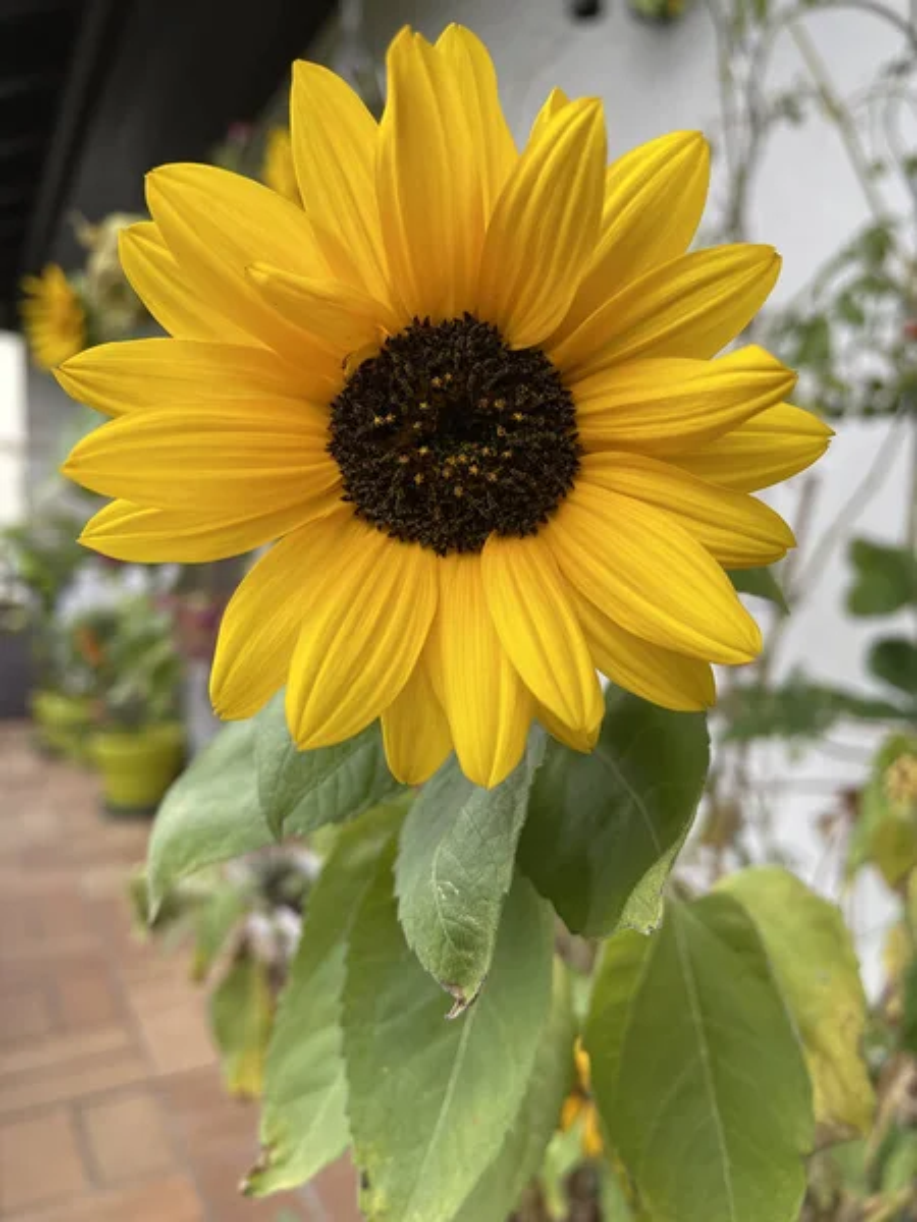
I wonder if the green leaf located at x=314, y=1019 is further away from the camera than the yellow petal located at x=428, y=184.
Yes.
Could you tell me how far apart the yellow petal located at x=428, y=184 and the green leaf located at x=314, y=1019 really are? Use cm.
19.9 cm.
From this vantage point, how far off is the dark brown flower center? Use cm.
34.2 cm.
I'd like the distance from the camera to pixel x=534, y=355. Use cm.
32.6 cm.
